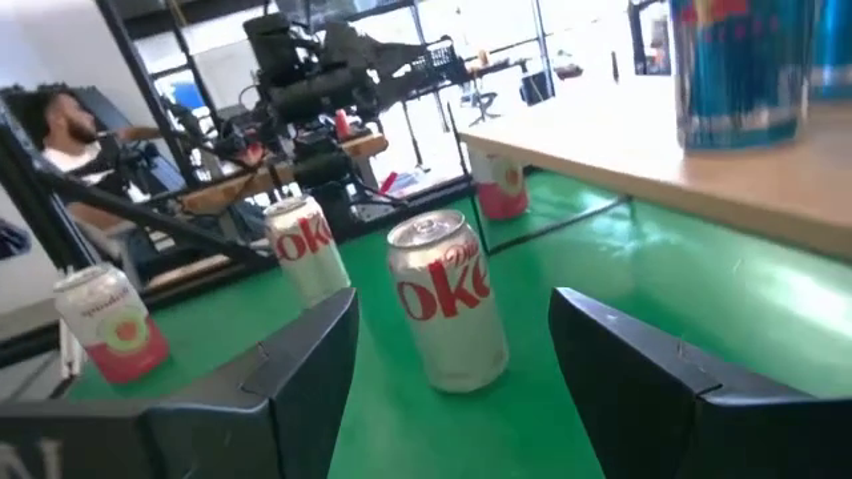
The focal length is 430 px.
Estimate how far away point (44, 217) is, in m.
0.548
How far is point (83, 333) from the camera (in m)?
0.454
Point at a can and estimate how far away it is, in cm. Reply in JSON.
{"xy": [449, 319], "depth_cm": 30.0}
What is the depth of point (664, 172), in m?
0.211
